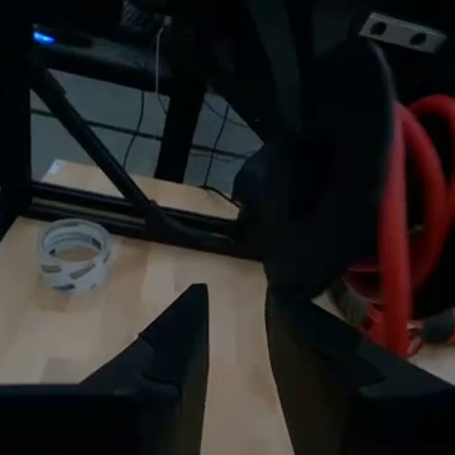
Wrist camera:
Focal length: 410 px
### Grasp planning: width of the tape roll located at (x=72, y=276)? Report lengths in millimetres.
Something like 88mm.

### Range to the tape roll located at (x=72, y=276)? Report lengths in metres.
Estimated at 0.508m.

